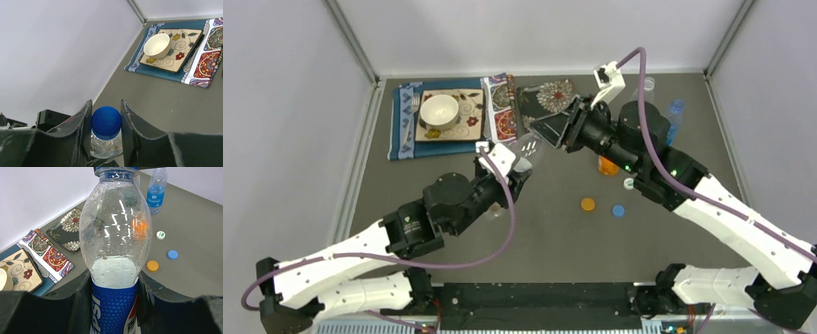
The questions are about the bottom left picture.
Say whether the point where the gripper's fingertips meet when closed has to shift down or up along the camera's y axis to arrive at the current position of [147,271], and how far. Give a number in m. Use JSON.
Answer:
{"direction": "down", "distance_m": 0.051}

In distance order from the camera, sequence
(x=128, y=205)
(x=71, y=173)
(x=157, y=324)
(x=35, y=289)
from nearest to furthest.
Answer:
(x=157, y=324)
(x=128, y=205)
(x=35, y=289)
(x=71, y=173)

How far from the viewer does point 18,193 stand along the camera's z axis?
1.739 ft

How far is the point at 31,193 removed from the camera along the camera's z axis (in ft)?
1.841

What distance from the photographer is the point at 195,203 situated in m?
0.612

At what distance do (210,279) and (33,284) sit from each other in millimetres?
579

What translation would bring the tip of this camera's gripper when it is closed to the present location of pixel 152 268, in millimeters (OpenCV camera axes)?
(128, 39, 304)

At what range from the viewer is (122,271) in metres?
0.087

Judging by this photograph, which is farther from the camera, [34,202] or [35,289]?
[34,202]

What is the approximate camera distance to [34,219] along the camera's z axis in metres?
0.631

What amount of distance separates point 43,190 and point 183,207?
2.045 ft

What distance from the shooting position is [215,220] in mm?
544

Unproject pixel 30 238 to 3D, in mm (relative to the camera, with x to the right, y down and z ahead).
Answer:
(-368, -56, 599)

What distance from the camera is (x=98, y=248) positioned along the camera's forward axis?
0.086 metres

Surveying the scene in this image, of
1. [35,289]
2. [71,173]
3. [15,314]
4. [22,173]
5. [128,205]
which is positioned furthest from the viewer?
[71,173]

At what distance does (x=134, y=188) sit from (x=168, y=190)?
696 mm

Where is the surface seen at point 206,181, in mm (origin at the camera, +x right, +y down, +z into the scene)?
(414, -307, 596)

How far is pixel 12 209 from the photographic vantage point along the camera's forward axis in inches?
21.61

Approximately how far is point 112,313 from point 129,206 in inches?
2.88

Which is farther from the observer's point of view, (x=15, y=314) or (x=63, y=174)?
(x=63, y=174)

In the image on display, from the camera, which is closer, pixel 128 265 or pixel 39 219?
pixel 128 265

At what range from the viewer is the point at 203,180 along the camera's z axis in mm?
603

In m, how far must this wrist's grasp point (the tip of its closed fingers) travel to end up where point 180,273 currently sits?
0.370

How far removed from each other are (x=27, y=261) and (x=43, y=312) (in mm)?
559

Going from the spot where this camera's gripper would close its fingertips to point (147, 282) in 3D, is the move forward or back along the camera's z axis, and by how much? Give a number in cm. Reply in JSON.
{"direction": "back", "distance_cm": 5.4}

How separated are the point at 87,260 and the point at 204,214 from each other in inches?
25.23

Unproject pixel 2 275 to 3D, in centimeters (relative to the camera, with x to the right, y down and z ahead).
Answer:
(-36.5, 8.0, 44.2)
